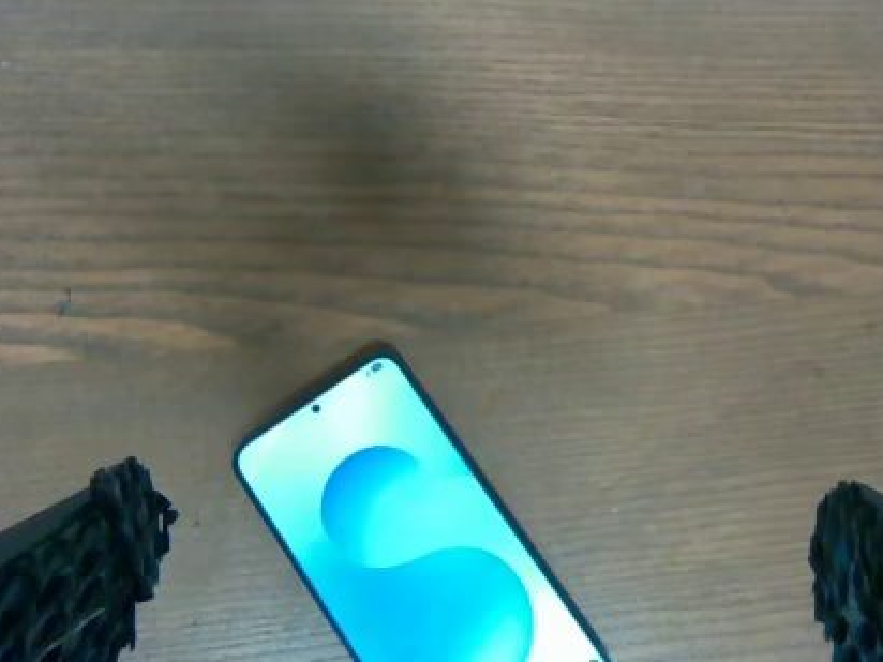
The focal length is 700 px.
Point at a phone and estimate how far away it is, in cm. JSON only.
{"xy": [423, 568], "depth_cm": 26.0}
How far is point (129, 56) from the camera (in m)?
0.31
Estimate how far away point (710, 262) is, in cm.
32.7
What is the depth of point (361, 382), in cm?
27.6
